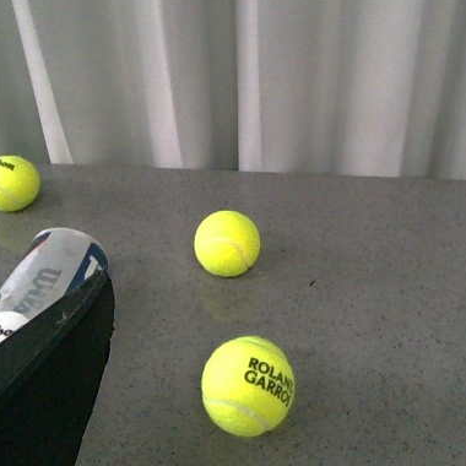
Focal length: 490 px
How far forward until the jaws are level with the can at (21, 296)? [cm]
The can at (21, 296) is 21.1cm ahead.
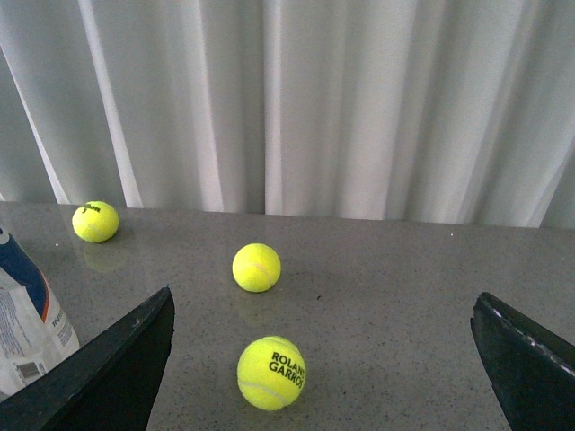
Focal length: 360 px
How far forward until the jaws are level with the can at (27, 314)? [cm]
The can at (27, 314) is 12.1cm ahead.
